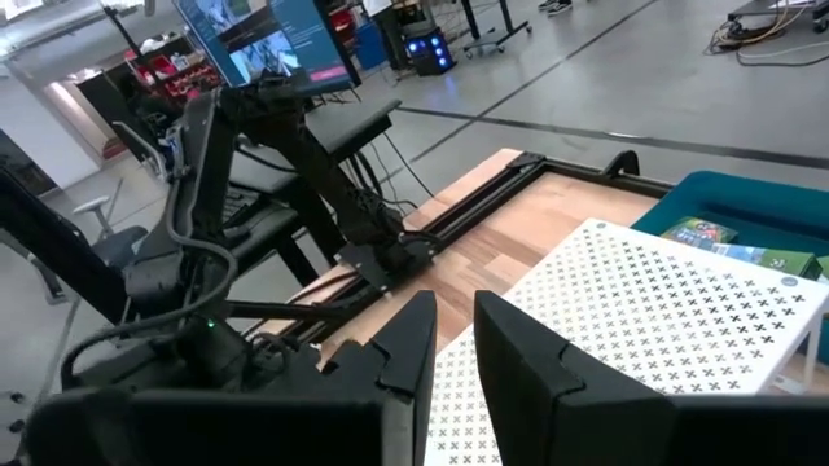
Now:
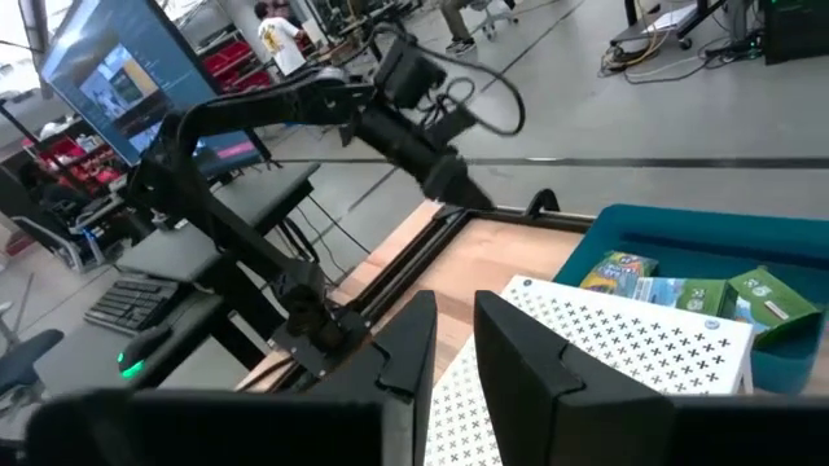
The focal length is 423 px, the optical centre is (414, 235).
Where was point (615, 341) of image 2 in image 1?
[683, 284]
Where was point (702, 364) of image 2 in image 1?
[770, 313]
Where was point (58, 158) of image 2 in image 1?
[156, 72]
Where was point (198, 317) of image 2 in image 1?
[274, 226]
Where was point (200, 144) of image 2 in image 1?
[295, 66]
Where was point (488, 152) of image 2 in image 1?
[565, 120]
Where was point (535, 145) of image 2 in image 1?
[618, 119]
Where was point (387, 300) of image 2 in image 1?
[451, 236]
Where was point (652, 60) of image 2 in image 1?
[774, 40]
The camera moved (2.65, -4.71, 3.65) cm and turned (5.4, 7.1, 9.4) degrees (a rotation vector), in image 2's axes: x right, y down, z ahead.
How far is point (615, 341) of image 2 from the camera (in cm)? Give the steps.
Match in image 1: (683, 284)
Lens distortion: small
With the camera's turn undone = (683, 284) rotated by (-5.4, -7.1, -9.4) degrees = (624, 282)
Disparity in y = 282 - 341 = -59 px
Pixels from centre = 282 - 235 = 47 px
Depth = (focal length × move down - pixels from centre × move ahead) / disparity = (423 × (-4.71) - 47 × 3.65) / (-59) = (-1992.33 - 171.55) / (-59) = -2163.88 / (-59) = 36.7 cm
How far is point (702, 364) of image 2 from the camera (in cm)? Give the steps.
Match in image 1: (770, 313)
Lens distortion: small
With the camera's turn undone = (770, 313) rotated by (-5.4, -7.1, -9.4) degrees = (703, 295)
Disparity in y = 295 - 364 = -69 px
Pixels from centre = 295 - 235 = 60 px
Depth = (focal length × move down - pixels from centre × move ahead) / disparity = (423 × (-4.71) - 60 × 3.65) / (-69) = (-1992.33 - 219) / (-69) = -2211.33 / (-69) = 32.0 cm
